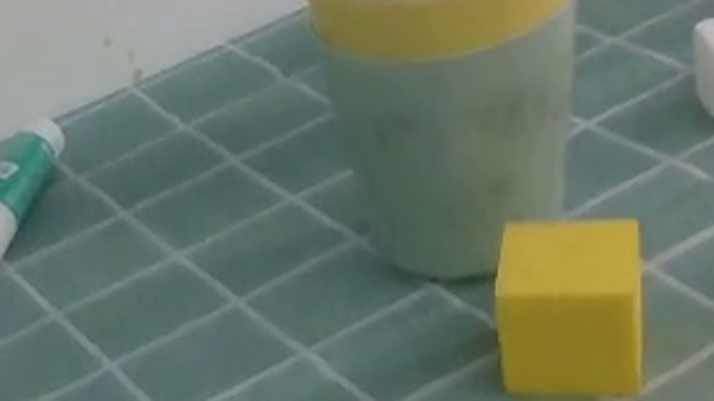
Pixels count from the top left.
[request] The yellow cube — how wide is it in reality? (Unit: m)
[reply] 0.037
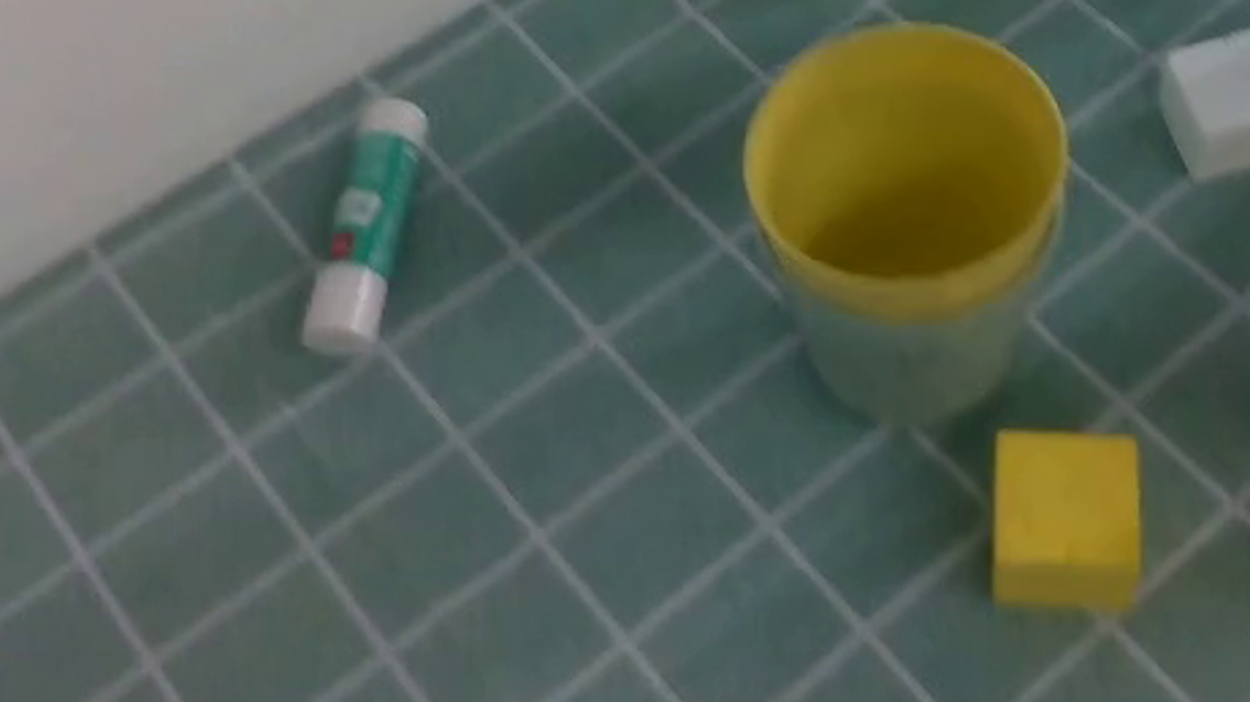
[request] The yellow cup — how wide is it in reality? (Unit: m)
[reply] 0.076
